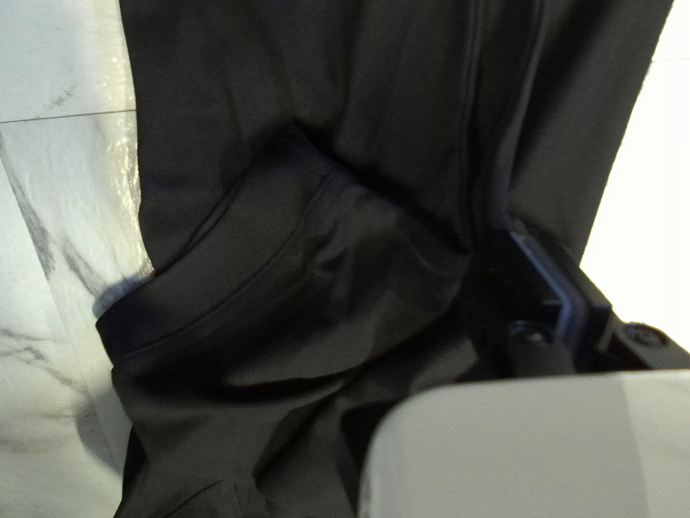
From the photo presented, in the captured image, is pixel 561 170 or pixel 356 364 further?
pixel 356 364

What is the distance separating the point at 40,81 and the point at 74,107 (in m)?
0.02

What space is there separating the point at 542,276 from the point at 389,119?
96mm

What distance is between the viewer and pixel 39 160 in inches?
8.82

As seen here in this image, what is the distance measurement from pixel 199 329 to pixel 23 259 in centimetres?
9.9

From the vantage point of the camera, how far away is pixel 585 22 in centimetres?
18.0

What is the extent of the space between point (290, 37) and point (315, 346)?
0.408 ft

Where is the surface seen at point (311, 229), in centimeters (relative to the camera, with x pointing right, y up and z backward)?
(-1.4, 1.2, -21.2)

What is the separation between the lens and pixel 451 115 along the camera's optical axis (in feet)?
0.64

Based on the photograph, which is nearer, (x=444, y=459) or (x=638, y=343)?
(x=444, y=459)

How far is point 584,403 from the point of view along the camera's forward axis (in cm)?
7.6

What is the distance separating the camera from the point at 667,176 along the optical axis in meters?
0.21

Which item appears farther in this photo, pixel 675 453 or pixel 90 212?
pixel 90 212

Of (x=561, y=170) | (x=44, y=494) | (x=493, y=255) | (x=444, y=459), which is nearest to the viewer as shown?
(x=444, y=459)

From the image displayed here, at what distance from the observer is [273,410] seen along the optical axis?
0.24 m

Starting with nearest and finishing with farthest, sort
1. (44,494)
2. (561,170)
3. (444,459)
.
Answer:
1. (444,459)
2. (561,170)
3. (44,494)

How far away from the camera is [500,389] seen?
0.08 meters

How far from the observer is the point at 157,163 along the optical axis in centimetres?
21.2

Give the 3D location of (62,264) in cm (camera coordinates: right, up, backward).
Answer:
(-14.1, -0.3, -24.7)

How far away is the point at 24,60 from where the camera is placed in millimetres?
205

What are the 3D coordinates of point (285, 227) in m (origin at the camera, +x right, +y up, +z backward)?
(-0.025, 0.013, -0.212)

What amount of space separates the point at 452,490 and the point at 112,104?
20.5 cm

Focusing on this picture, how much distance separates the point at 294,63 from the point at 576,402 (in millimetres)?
158
